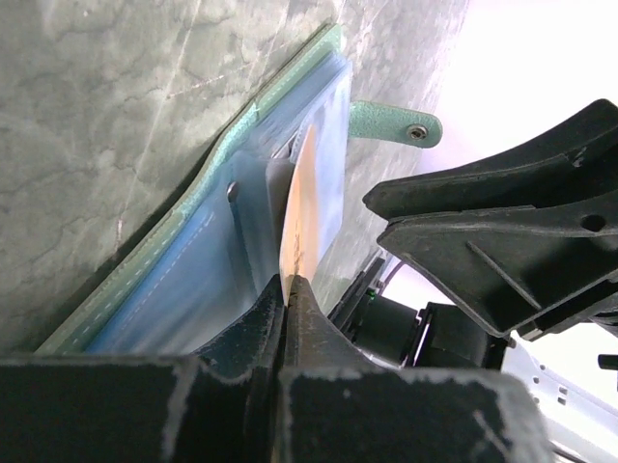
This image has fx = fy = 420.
nearer item, the card holder at 190,280 vs the snap at 418,132: The card holder
point 234,311 depth (from camera): 13.7 cm
camera-to-orange card at 298,222 distance: 13.9 cm
